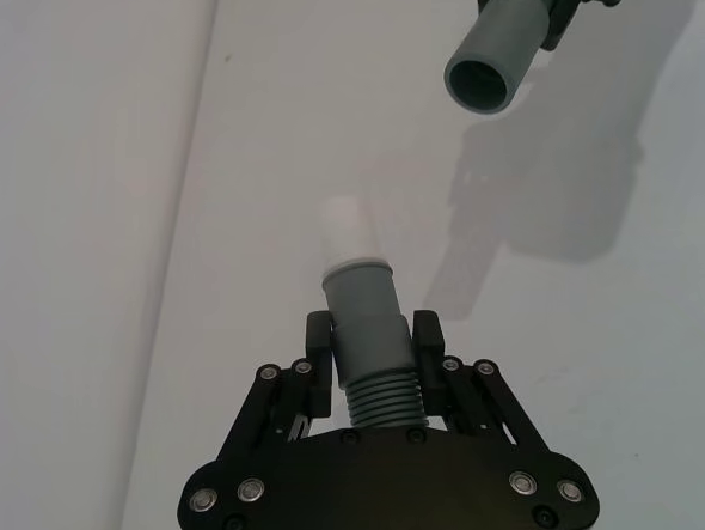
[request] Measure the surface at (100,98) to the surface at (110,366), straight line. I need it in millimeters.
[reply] It's about 256 mm.
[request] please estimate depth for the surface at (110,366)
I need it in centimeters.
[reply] Approximately 40.1 cm.
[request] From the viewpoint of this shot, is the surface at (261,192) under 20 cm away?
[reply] no
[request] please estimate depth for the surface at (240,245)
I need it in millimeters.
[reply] Its depth is about 384 mm.
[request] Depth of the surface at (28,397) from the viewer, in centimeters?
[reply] Roughly 36.5 cm from the viewpoint.
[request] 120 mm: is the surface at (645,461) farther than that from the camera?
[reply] yes
